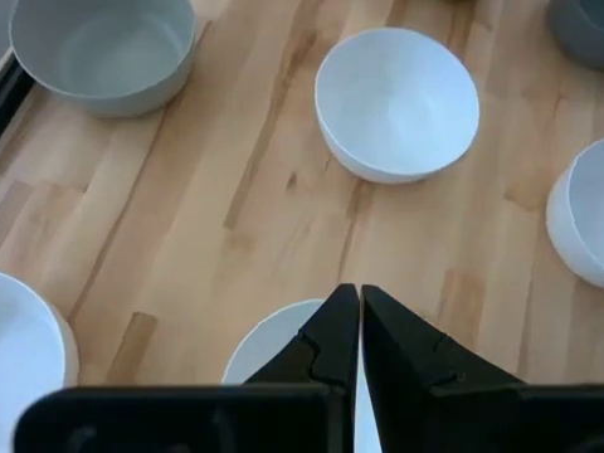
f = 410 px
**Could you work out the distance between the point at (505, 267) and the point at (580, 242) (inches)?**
2.8 in

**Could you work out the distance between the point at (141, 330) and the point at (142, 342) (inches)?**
0.4 in

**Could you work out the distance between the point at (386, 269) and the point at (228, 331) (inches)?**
6.2 in

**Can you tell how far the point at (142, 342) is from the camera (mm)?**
357 mm

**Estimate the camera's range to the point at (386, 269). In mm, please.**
390 mm

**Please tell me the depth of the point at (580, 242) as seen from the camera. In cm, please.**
35.1 cm

